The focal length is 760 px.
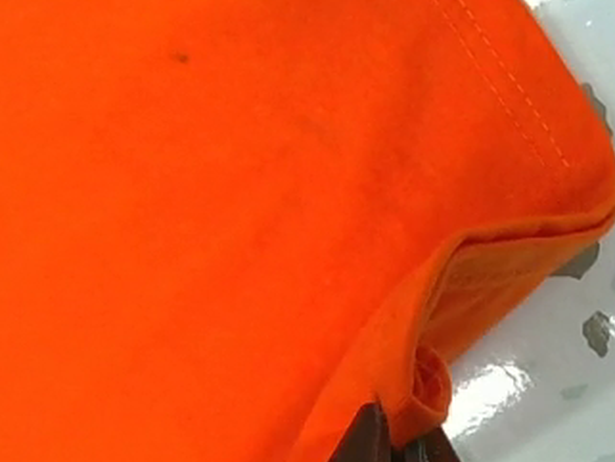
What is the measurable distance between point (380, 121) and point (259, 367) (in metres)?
0.091

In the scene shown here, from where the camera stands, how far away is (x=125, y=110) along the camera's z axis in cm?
24.9

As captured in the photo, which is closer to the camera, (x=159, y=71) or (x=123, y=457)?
(x=159, y=71)

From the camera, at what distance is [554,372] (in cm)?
21.5

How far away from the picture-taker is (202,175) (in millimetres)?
244

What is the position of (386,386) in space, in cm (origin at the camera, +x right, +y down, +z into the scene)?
(1.5, 3.0, 14.4)

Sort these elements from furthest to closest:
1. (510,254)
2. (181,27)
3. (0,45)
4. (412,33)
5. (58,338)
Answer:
(58,338) > (0,45) > (181,27) > (412,33) > (510,254)

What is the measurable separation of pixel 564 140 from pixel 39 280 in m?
0.186

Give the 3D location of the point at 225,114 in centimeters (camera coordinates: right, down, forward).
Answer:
(-2.4, -3.4, 23.6)

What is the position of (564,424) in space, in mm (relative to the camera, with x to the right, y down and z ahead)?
(78, 59, 217)

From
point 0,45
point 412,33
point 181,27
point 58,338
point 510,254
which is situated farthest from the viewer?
point 58,338

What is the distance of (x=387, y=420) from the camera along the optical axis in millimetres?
130

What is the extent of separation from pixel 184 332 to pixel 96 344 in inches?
1.46

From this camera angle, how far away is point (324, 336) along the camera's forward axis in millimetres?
240

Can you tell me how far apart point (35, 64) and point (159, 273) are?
7.5 cm

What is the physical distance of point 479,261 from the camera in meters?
0.183

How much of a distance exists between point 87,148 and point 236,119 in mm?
55

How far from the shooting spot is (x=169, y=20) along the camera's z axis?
23.6 cm

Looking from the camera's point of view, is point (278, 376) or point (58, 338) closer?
point (278, 376)

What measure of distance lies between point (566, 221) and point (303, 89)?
0.275 ft

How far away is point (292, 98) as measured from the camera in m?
0.227

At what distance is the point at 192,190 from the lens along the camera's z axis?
246 millimetres

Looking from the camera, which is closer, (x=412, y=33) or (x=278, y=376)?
(x=412, y=33)
